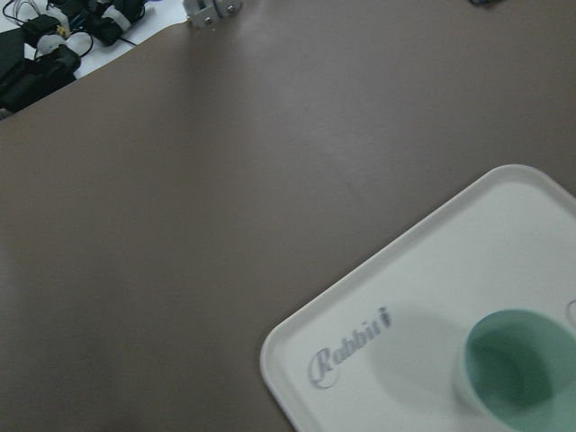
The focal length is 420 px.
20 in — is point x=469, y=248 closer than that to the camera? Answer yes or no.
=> Yes.
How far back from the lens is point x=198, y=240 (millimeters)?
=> 415 mm, roughly.
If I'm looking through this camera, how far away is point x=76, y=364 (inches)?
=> I'd estimate 15.3 in.
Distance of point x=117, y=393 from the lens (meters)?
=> About 0.372 m from the camera.
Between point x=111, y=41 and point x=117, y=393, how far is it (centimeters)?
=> Close to 48.7 cm.
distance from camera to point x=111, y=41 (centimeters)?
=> 60.7 cm.
